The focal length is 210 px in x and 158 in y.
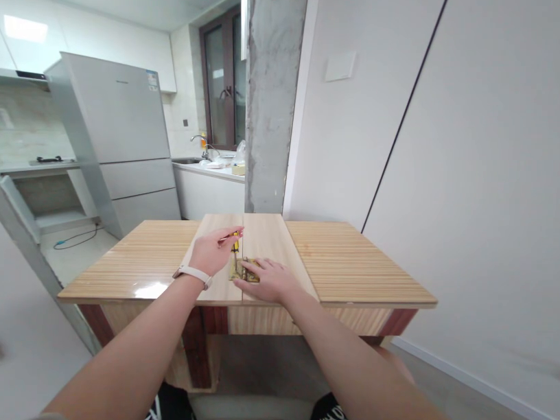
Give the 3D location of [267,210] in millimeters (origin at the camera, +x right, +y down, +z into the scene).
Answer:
(-69, 5, 1163)

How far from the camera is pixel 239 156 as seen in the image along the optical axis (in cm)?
160.7

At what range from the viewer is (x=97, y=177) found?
4.479ft

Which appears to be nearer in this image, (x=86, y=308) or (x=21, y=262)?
(x=21, y=262)

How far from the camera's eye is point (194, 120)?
7.052ft

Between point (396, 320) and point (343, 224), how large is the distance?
49.2cm

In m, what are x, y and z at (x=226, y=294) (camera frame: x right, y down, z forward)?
(-0.116, 0.245, 0.460)

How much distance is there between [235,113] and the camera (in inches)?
75.00

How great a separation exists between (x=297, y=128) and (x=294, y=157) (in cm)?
15.5

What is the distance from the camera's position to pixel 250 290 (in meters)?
0.47

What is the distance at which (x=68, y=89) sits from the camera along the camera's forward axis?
0.99 metres

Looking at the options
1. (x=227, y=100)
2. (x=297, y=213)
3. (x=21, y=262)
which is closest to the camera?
(x=21, y=262)

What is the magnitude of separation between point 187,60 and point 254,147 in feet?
6.10

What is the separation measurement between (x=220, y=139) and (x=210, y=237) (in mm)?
2185

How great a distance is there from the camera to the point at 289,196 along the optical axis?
43.39 inches

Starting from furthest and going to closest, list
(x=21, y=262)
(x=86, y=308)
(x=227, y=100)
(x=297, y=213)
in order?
(x=227, y=100) > (x=297, y=213) > (x=86, y=308) > (x=21, y=262)

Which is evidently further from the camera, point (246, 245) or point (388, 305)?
point (246, 245)

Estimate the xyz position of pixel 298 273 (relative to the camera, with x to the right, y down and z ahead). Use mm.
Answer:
(45, 218, 581)

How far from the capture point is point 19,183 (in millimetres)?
2114

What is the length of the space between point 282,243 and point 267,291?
0.28 meters

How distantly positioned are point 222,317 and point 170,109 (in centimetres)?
285.7

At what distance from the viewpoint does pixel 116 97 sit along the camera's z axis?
1.15 metres
